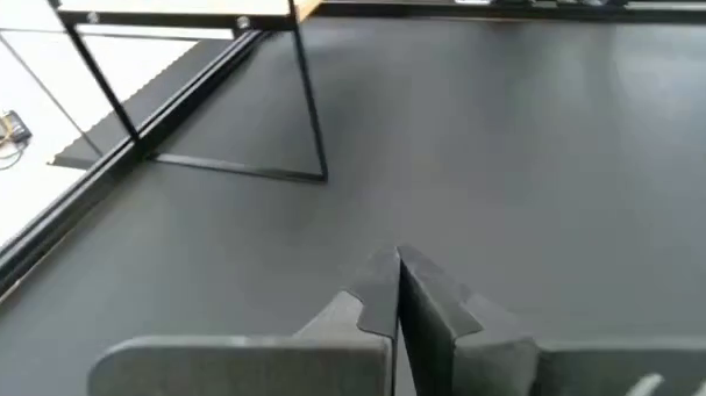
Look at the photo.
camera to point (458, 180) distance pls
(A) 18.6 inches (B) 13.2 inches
(B)
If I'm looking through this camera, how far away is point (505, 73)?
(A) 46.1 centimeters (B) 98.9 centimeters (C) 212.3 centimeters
(A)
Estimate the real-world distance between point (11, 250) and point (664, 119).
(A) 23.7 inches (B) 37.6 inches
(A)
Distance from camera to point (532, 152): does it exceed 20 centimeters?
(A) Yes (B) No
(A)
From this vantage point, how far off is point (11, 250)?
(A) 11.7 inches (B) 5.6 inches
(A)
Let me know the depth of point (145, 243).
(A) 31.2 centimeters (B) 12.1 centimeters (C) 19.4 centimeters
(A)
